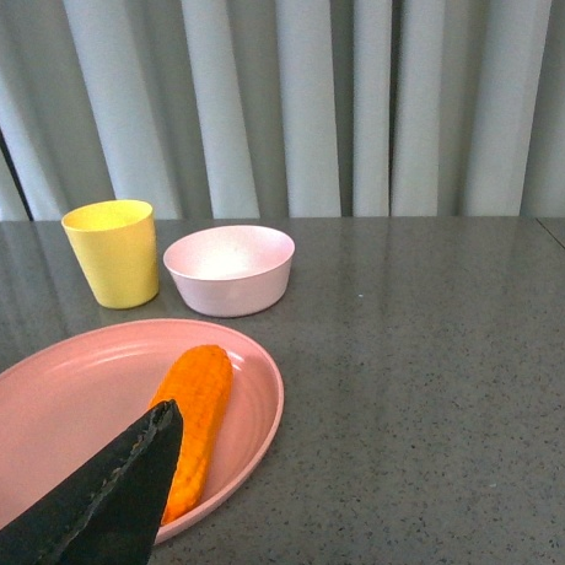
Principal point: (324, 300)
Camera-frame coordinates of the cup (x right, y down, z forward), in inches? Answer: -7.0, -2.2, 15.9
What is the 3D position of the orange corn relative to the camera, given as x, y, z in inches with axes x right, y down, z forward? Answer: -3.1, 2.0, 12.0
